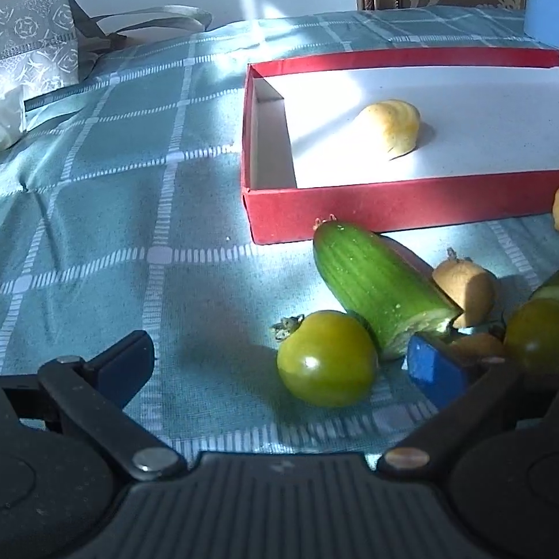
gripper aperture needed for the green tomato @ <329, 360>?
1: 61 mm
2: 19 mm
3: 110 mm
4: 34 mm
4
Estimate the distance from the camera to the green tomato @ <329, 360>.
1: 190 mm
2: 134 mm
2
